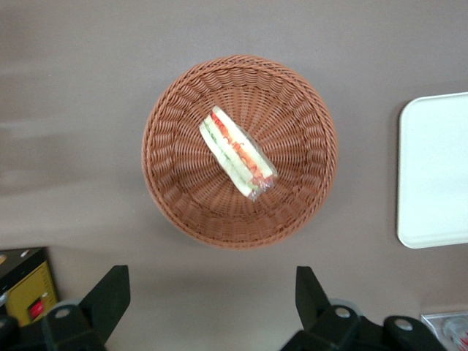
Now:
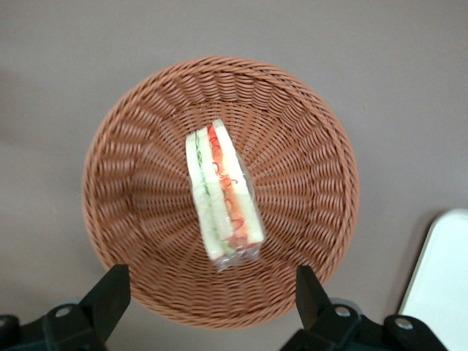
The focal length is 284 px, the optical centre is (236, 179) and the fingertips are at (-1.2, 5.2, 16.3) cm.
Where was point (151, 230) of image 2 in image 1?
[201, 199]
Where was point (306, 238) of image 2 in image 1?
[309, 162]
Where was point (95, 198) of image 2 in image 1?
[158, 191]
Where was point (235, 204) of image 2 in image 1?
[247, 158]
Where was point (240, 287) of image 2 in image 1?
[277, 213]
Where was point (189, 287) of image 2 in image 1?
[242, 226]
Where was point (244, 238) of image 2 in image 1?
[260, 176]
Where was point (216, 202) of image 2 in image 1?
[235, 161]
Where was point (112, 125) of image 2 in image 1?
[149, 140]
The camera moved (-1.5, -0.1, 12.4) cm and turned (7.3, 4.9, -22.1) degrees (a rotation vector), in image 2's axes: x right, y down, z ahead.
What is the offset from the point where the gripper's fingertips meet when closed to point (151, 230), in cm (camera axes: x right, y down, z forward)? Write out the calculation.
In image 1: (201, 199)
Lens distortion: small
Without the rotation = (201, 199) rotated by (-7.3, -4.9, 22.1) degrees = (164, 216)
Shift in y = 216 - 230 = -14 px
Pixels from centre = 216 - 179 = 37 px
Depth = (focal length · move down - pixels from centre · move ahead) / shift = (284 · (-0.1) - 37 · 12.4) / (-14) = (-28.4 - 458.8) / (-14) = -487.2 / (-14) = 34.8 cm
Right of the camera = (x - centre x) · depth / focal length = (151 - 236) · 34.8 / 284 = -10.4 cm
Down from the camera = (y - centre y) · depth / focal length = (230 - 179) · 34.8 / 284 = 6.2 cm
Offset = (right, down, depth) - fingertips = (-10.4, 6.2, 34.8) - (-1.2, 5.2, 16.3) = (-9.2, 1.0, 18.5) cm
If I closed now, would that point be between the fingertips? no
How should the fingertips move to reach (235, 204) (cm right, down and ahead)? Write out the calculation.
In image 1: (247, 158)
Lens distortion: small, but the parallax is too slight for a reliable depth
Depth ≈ 24.4 cm
Right of the camera = (x - centre x) · depth / focal length = (235 - 236) · 24.4 / 284 = -0.1 cm
Down from the camera = (y - centre y) · depth / focal length = (204 - 179) · 24.4 / 284 = 2.1 cm
Offset = (right, down, depth) - fingertips = (-0.1, 2.1, 24.4) - (-1.2, 5.2, 16.3) = (1.1, -3.1, 8.1) cm
If I closed now, would that point be between the fingertips? no
